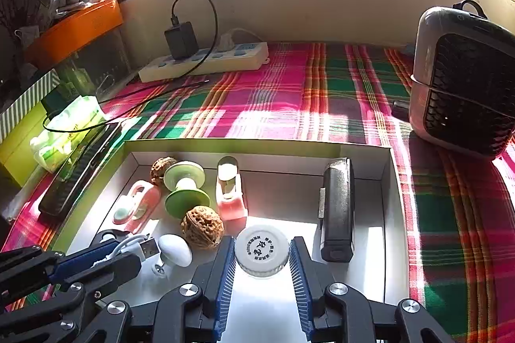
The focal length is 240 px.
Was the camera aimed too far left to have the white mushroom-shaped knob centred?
no
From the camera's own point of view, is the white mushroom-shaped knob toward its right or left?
left
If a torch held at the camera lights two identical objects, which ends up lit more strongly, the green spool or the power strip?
the green spool
